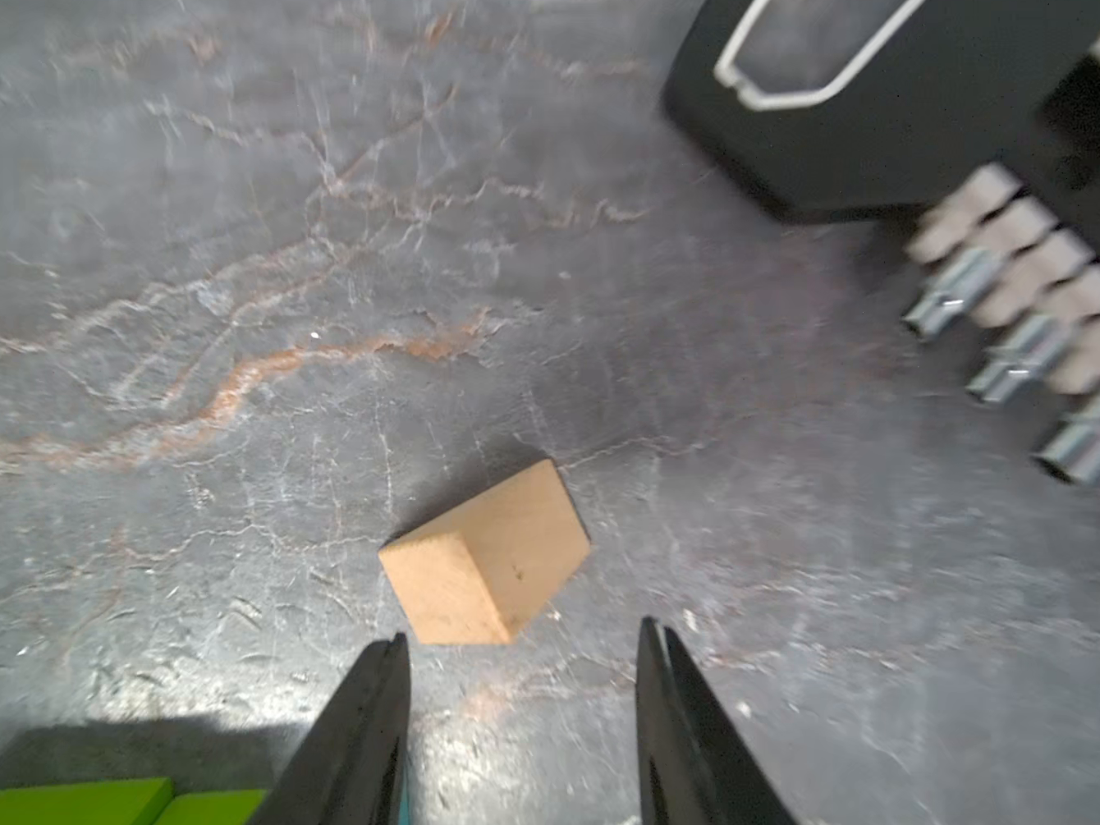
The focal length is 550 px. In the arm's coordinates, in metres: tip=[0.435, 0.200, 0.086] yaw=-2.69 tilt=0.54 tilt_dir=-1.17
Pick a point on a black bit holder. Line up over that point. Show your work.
Black bit holder: pixel (923, 66)
Where the gripper would land: (523, 612)
Gap right in the image ≈ 0.108 m
Gap up in the image ≈ 0.132 m
Image right, in the arm's axes = (cos(yaw), sin(yaw)) = (cos(-2.69), sin(-2.69)) = (-0.900, -0.436)
Image up, in the arm's axes = (-sin(yaw), cos(yaw)) = (0.436, -0.900)
Move = gap right × image right + gap up × image up = 0.108 × (-0.900, -0.436) + 0.132 × (0.436, -0.900) = (-0.040, -0.166) m
Goal = tip + move = (0.435, 0.200) + (-0.040, -0.166) = (0.395, 0.034) m
Distance to move = √((-0.040)² + (-0.166)²) = 0.171 m
Lined up before the move (within 0.02 m)? 0.171 ≥ 0.02, so no
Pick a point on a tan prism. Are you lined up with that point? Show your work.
Tan prism: pixel (488, 556)
Where the gripper would land: (523, 612)
Gap right in the image ≈ -0.009 m
Gap up in the image ≈ 0.012 m
Image right, in the arm's axes = (cos(yaw), sin(yaw)) = (cos(-2.69), sin(-2.69)) = (-0.900, -0.436)
Image up, in the arm's axes = (-sin(yaw), cos(yaw)) = (0.436, -0.900)
Move = gap right × image right + gap up × image up = -0.009 × (-0.900, -0.436) + 0.012 × (0.436, -0.900) = (0.013, -0.007) m
Goal = tip + move = (0.435, 0.200) + (0.013, -0.007) = (0.448, 0.193) m
Distance to move = √(0.013² + (-0.007)²) = 0.015 m
Lined up (within 0.02 m)? 0.015 < 0.02, so yes
